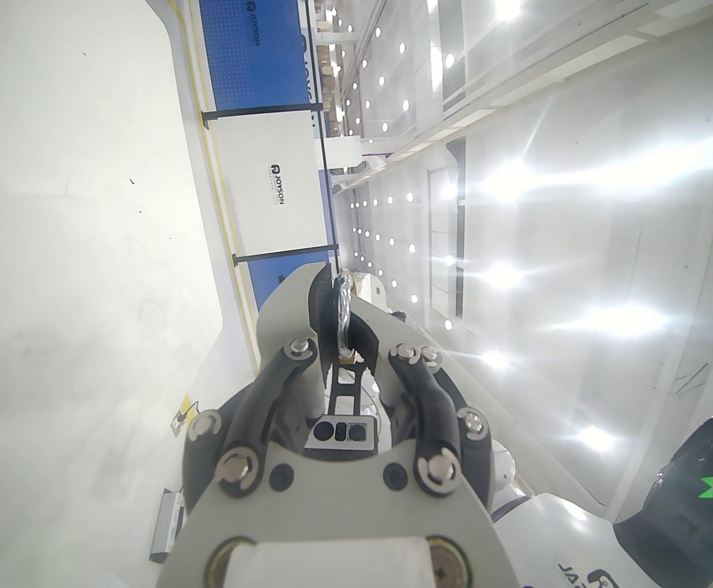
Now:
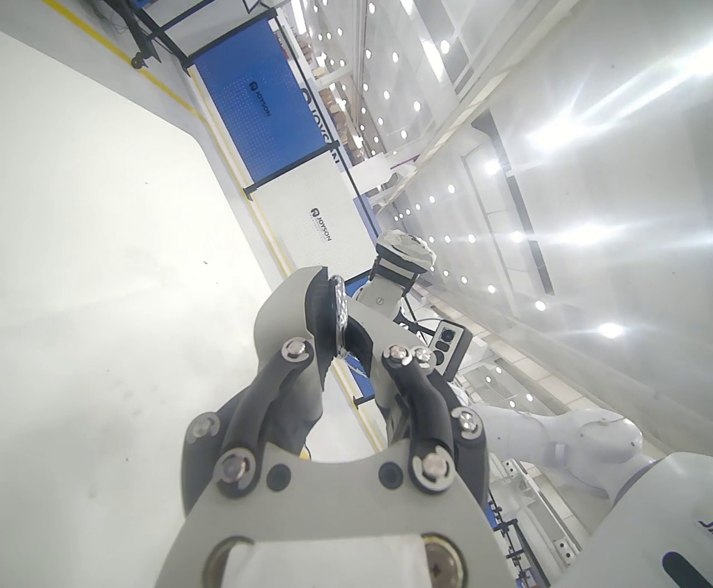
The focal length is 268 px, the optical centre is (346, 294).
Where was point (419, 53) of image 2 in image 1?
[425, 55]
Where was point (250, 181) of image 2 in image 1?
[213, 107]
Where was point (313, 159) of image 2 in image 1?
[290, 112]
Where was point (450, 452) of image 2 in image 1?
on the gripper
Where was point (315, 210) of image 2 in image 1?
[276, 167]
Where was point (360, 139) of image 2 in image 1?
[342, 113]
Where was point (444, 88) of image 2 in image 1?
[435, 100]
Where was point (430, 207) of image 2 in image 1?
[386, 207]
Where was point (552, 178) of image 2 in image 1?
[494, 220]
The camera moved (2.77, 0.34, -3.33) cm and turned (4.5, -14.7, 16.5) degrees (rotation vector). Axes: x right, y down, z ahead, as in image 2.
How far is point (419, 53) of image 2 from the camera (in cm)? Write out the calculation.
Match in image 1: (425, 55)
Lens distortion: too large to triangulate
Estimated depth ≈ 431.1 cm
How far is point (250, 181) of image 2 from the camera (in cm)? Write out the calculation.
Match in image 1: (213, 107)
Lens distortion: too large to triangulate
Estimated depth ≈ 312.2 cm
